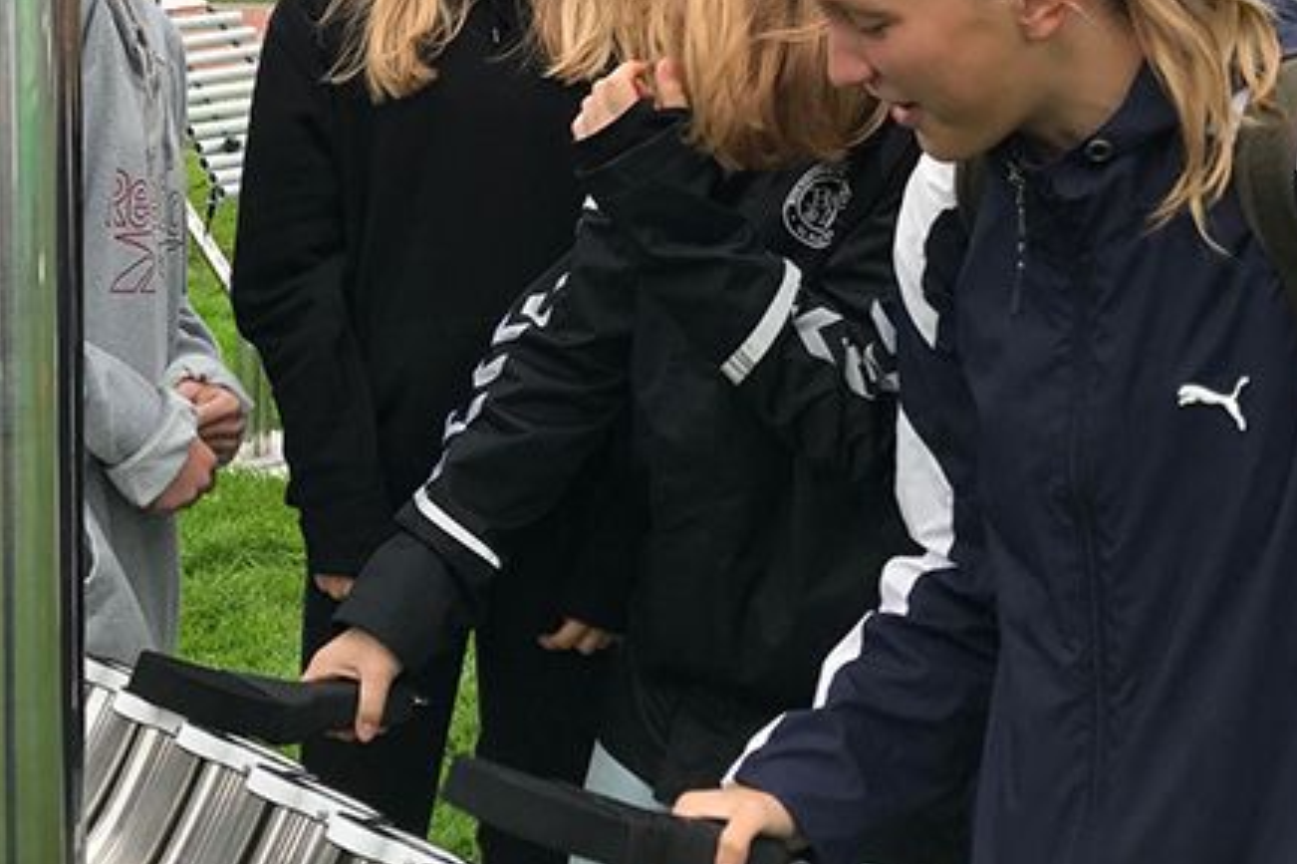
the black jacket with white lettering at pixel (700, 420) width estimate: 0.46m.
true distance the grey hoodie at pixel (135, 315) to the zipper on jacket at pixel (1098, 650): 1.05m.
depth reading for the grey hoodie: 2.88m.
